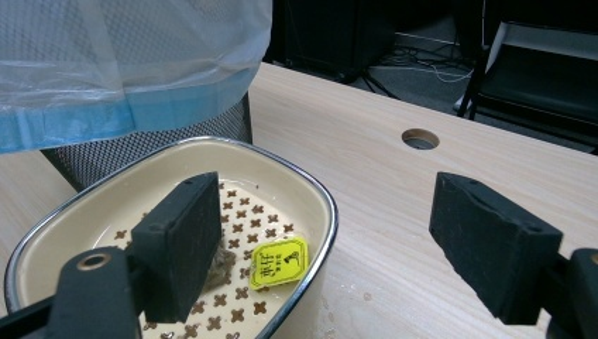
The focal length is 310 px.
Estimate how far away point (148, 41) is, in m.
0.18
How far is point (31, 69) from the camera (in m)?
0.17
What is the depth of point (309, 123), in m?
0.46
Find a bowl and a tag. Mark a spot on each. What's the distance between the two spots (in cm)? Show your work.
Bowl: pixel (310, 185), depth ≈ 18.0 cm
Tag: pixel (279, 262), depth ≈ 16.4 cm
Difference in the image plane ≈ 4.4 cm
Depth difference = 18.0 - 16.4 = 1.6 cm
Straight-line distance = sqrt(difference in the image plane^2 + depth difference^2) = sqrt(4.4^2 + 1.6^2) = 4.7 cm
